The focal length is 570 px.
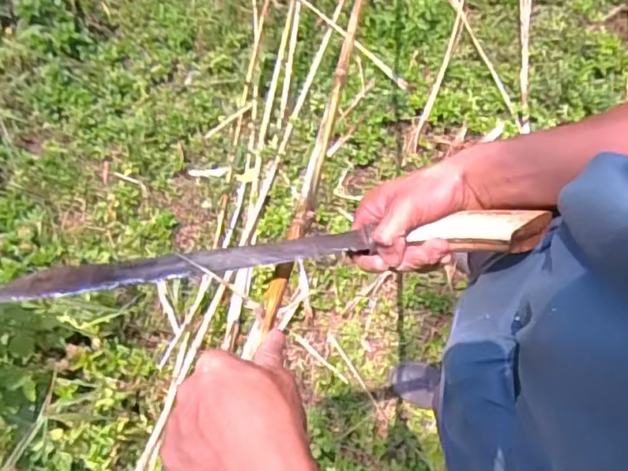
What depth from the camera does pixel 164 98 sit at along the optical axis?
76.30 inches

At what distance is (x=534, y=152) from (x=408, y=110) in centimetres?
136.5

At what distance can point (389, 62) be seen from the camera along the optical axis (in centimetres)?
191.0

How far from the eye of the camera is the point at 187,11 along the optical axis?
7.003 feet

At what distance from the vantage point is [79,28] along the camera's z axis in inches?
81.67

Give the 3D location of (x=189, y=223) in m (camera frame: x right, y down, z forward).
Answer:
(-0.344, -0.034, 1.601)

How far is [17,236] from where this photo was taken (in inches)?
66.09

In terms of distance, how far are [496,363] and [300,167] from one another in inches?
48.57

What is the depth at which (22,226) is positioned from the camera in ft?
5.674

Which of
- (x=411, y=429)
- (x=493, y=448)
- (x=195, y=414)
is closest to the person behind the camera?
(x=195, y=414)

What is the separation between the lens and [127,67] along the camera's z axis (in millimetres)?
2042

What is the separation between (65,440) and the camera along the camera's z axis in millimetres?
1305

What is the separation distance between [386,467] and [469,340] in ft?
3.319

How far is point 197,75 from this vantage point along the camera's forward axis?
1970 mm

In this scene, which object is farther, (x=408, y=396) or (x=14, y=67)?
(x=14, y=67)

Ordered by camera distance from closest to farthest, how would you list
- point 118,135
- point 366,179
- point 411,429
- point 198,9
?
point 411,429 < point 366,179 < point 118,135 < point 198,9

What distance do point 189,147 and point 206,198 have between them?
230 millimetres

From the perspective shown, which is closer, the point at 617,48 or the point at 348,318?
the point at 348,318

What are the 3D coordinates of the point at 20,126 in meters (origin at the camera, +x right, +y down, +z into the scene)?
(-0.981, -0.364, 1.975)

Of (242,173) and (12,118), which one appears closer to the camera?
(242,173)

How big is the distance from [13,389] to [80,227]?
51.5 centimetres

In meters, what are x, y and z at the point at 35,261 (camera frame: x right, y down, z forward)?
(-0.779, 0.072, 1.648)

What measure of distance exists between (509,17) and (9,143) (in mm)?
1756
